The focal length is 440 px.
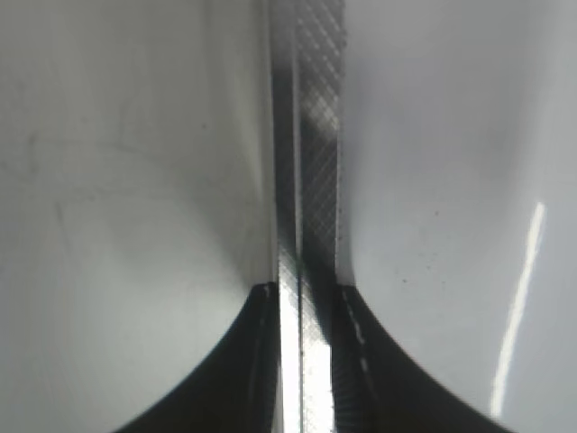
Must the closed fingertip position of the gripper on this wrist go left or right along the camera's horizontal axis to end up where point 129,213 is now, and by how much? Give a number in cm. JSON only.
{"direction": "left", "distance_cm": 4.4}

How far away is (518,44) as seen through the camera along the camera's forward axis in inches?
4.01

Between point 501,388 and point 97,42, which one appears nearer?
point 97,42

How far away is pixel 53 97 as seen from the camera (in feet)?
0.344

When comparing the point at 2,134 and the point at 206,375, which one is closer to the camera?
the point at 206,375

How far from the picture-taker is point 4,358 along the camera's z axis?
0.130 meters

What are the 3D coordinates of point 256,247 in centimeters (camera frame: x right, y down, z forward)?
(-0.9, 1.2, 11.9)

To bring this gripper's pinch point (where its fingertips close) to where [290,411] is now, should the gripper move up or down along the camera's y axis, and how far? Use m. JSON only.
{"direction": "down", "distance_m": 0.029}

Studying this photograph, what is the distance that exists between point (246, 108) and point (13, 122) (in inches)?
2.20

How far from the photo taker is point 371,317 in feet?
0.318

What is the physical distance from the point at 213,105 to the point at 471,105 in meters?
0.062

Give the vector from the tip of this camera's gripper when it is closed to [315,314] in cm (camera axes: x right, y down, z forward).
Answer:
(0.4, -0.2, 0.3)

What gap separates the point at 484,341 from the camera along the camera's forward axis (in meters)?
0.132

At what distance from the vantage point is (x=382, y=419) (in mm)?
63

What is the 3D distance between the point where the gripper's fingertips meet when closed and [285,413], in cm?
3.3

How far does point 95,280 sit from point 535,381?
13.4 cm

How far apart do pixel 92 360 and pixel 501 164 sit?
12.6 cm

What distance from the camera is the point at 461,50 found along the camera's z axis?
10.2cm

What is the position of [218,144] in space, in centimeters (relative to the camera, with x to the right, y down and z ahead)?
(-1.8, -1.5, 10.9)

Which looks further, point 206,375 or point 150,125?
point 150,125

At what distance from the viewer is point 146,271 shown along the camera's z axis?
121 millimetres

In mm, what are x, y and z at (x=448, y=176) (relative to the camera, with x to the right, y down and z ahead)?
(40, -7, 113)

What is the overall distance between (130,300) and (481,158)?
0.101 metres

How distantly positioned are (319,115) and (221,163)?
27 millimetres

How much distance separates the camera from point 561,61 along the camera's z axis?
0.103 metres
